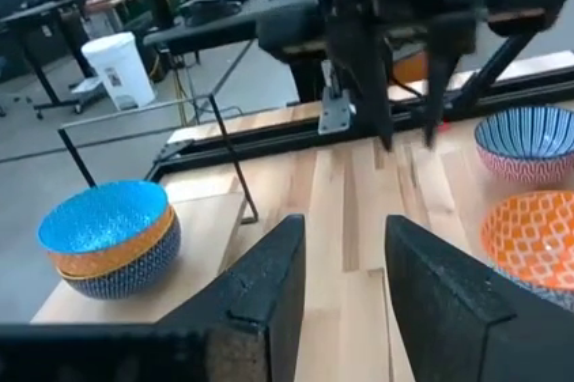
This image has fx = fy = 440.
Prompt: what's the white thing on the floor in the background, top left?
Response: a bucket or bin

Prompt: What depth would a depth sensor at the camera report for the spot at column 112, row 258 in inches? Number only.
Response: 15.1

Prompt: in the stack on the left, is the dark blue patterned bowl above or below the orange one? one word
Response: below

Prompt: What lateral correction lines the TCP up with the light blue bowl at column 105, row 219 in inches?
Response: 8.3 to the left

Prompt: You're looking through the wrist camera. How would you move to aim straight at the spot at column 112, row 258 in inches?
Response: 7.1 to the left; 6.3 down

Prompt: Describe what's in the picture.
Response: A wrist camera view past two black gripper fingers, showing colourful patterned bowls stacked on the left and more on the right of a wooden work surface, with black robot hardware and a grey floor behind.

